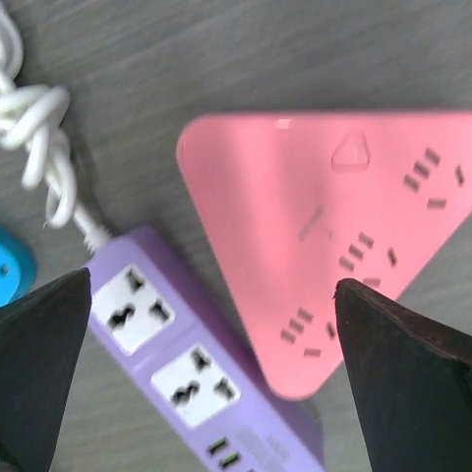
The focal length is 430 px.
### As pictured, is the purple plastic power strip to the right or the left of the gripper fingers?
left

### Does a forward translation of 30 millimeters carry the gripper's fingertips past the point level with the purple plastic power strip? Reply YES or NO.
YES

